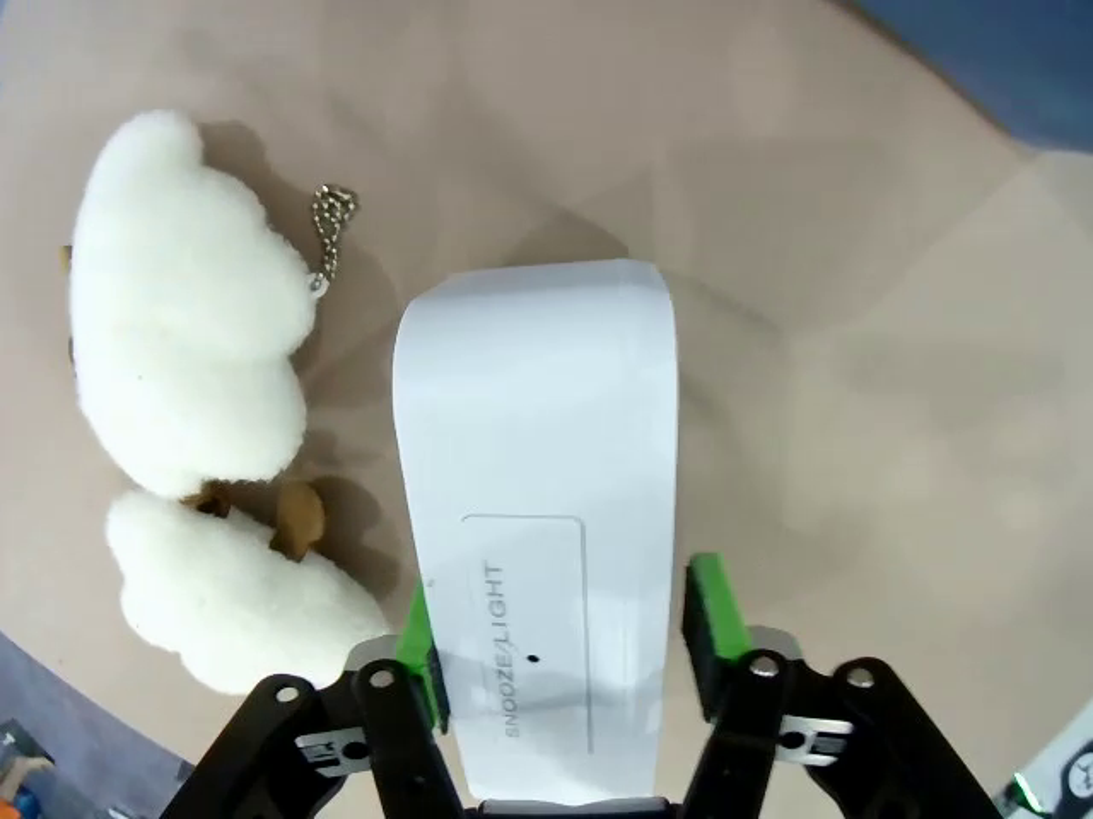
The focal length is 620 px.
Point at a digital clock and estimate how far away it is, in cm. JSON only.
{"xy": [535, 410], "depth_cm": 9.6}
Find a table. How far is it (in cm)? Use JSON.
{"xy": [854, 342], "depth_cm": 16.2}
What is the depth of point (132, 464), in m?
0.147
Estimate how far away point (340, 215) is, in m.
0.156
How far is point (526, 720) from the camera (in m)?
0.119
